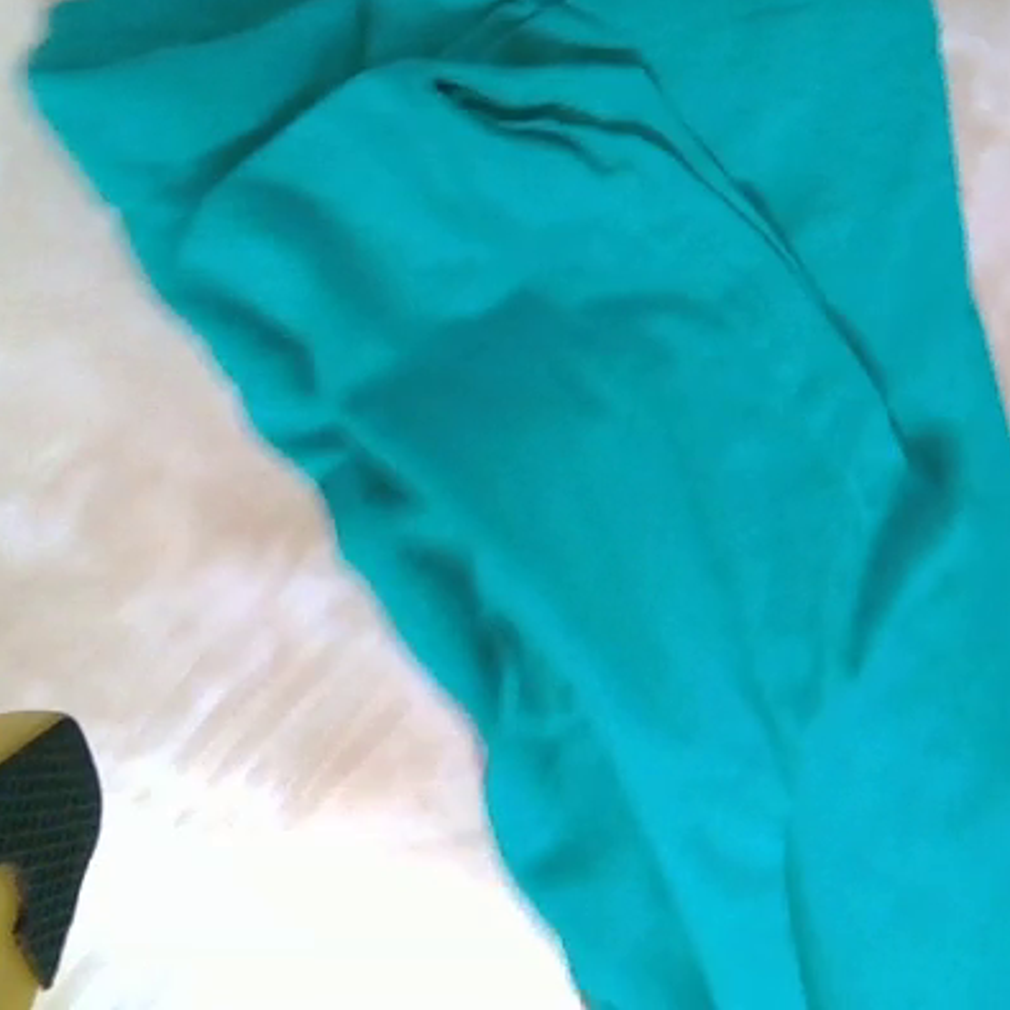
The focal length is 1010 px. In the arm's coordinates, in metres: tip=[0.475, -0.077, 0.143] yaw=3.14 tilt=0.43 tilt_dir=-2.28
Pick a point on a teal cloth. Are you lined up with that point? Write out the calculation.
Teal cloth: pixel (553, 218)
Going straight down, the gripper lands at: (436, 519)
Error right in the image ~ 0.025 m
Error up in the image ~ 0.056 m
Image right, in the arm's axes = (cos(yaw), sin(yaw)) = (cos(3.14), sin(3.14)) = (-1.000, 0.002)
Image up, in the arm's axes = (-sin(yaw), cos(yaw)) = (-0.002, -1.000)
Move = error right * image right + error up * image up = 0.025 * (-1.000, 0.002) + 0.056 * (-0.002, -1.000) = (-0.025, -0.056) m
Goal = tip + move = (0.475, -0.077) + (-0.025, -0.056) = (0.450, -0.133) m
Distance to move = sqrt((-0.025)**2 + (-0.056)**2) = 0.061 m
Lined up (within 0.02 m)? 0.061 >= 0.02, so no
